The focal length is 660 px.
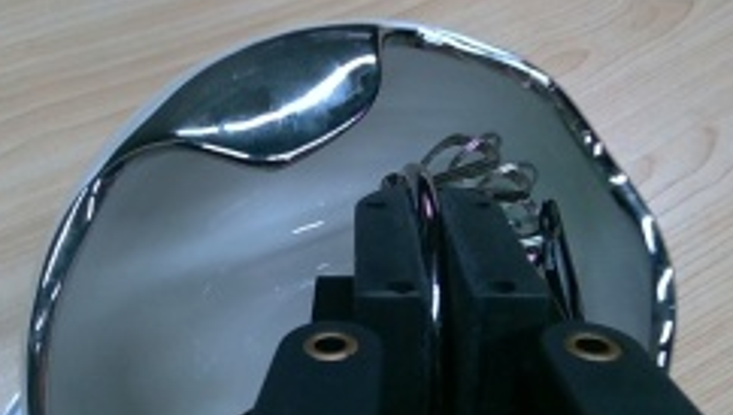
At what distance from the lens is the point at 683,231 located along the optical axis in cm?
24.7

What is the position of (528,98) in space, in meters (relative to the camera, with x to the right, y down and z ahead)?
(0.037, -0.025, 0.150)

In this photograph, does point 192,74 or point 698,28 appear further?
point 698,28

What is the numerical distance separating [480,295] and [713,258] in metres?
0.199

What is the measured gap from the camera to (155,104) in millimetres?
119

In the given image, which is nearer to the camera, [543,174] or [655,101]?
[543,174]

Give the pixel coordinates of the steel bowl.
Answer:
(216, 283)

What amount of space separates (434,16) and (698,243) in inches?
5.70

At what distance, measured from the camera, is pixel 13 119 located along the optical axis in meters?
0.254

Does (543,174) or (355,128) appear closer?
(355,128)

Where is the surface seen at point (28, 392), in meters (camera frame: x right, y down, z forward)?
(-0.058, 0.032, 0.111)

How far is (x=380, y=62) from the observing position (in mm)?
127

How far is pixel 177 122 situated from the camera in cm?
11.5

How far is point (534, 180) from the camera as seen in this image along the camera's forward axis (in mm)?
160

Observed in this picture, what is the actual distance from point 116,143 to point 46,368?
41 millimetres

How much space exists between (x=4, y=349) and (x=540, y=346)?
0.643 ft

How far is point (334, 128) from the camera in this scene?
0.118 m

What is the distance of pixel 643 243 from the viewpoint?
0.141 metres
